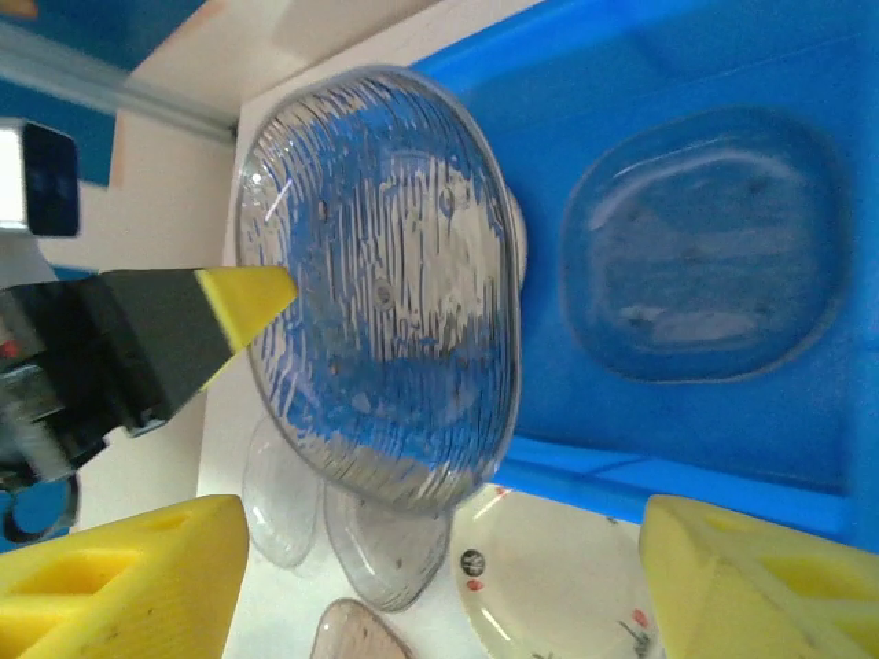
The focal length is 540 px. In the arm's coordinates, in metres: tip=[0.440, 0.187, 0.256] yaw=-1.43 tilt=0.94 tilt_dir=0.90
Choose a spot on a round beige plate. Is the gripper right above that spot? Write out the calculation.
Round beige plate: at (551, 582)
Going straight down, the gripper lands at: (769, 455)
Gap right in the image: about -0.128 m
Gap up in the image: about -0.086 m
Image right, in the arm's axes = (cos(yaw), sin(yaw)) = (cos(-1.43), sin(-1.43)) = (0.140, -0.990)
Image up, in the arm's axes = (-sin(yaw), cos(yaw)) = (0.990, 0.140)
Move = gap right * image right + gap up * image up = -0.128 * (0.140, -0.990) + (-0.086) * (0.990, 0.140) = (-0.103, 0.115) m
Target = tip + move = (0.440, 0.187) + (-0.103, 0.115) = (0.337, 0.302) m
Distance to move = sqrt((-0.103)^2 + 0.115^2) = 0.154 m
Lined up (within 0.02 m)? 0.154 >= 0.02, so no
